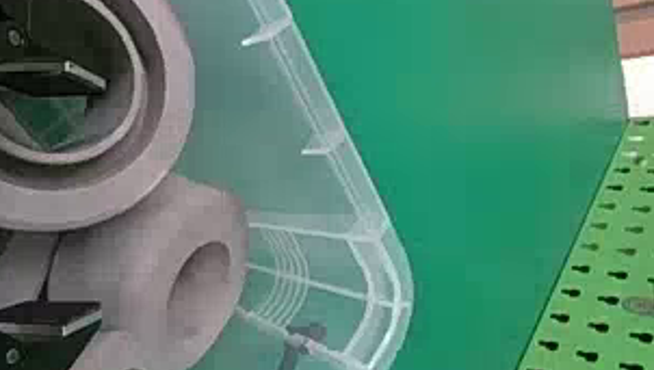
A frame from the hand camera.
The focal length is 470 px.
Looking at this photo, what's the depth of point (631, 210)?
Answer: 79.7 centimeters.
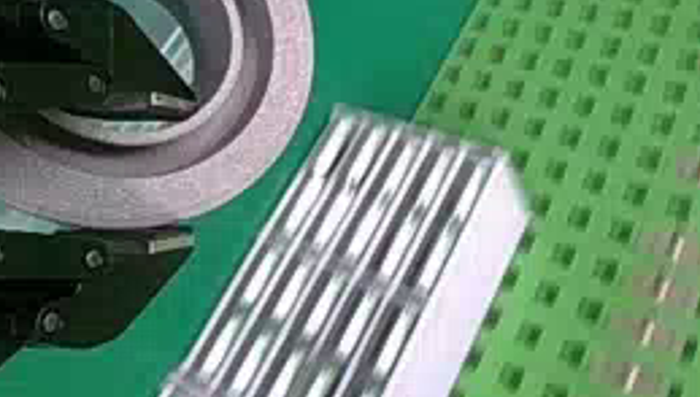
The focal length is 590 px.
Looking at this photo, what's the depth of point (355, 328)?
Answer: 55.4 centimeters.
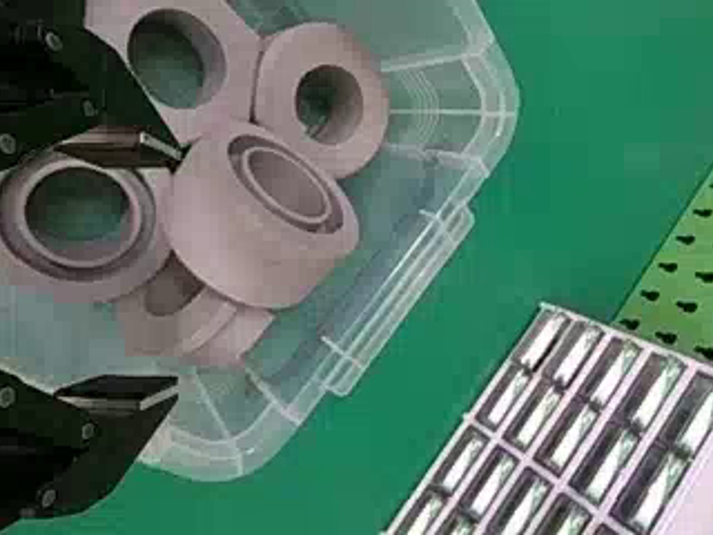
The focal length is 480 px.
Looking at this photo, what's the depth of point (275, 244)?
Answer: 23.0 centimeters.
